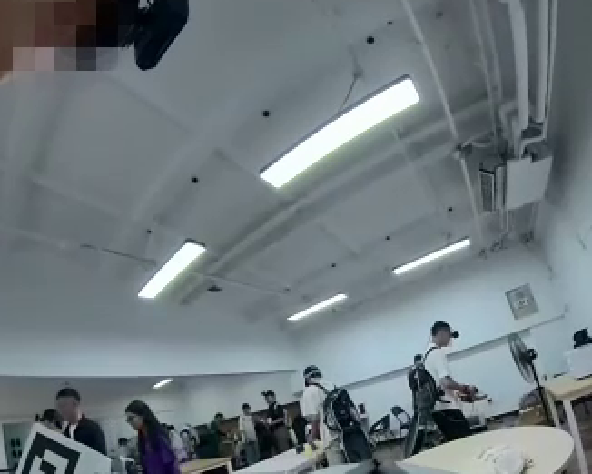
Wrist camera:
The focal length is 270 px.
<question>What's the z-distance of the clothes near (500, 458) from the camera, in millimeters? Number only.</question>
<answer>633</answer>
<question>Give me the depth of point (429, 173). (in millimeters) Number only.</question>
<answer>3827</answer>
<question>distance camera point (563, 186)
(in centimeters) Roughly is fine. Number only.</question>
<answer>268</answer>
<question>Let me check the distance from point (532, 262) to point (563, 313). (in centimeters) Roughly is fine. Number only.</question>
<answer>132</answer>
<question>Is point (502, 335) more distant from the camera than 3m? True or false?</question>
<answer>True</answer>
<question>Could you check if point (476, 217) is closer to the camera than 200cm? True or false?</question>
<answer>False</answer>
